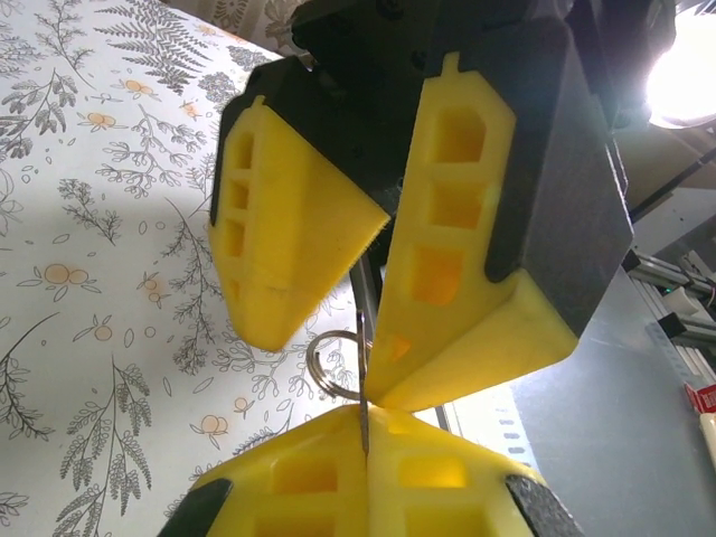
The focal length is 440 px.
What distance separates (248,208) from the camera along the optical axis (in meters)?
0.115

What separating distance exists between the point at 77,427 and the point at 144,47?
341 mm

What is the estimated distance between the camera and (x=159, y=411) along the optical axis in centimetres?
21.9

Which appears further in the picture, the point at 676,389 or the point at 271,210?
the point at 676,389

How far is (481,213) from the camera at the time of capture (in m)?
0.069

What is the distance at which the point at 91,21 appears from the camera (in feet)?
1.225

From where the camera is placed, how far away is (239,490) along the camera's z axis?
6.2 centimetres

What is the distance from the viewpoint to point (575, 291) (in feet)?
0.259

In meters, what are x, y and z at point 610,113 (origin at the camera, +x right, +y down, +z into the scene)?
(0.051, -0.032, 0.089)

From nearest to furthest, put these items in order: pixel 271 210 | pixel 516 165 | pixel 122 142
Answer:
pixel 516 165 < pixel 271 210 < pixel 122 142

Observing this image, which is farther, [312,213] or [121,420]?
[121,420]

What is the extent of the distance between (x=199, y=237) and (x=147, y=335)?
8.3cm

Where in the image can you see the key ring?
(313, 356)

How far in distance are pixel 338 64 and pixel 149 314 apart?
0.622ft

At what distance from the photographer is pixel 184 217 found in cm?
30.0

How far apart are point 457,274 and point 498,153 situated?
0.067 ft

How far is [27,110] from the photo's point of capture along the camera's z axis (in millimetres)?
286

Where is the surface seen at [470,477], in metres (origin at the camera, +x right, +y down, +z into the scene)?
(0.016, 0.031, 0.065)
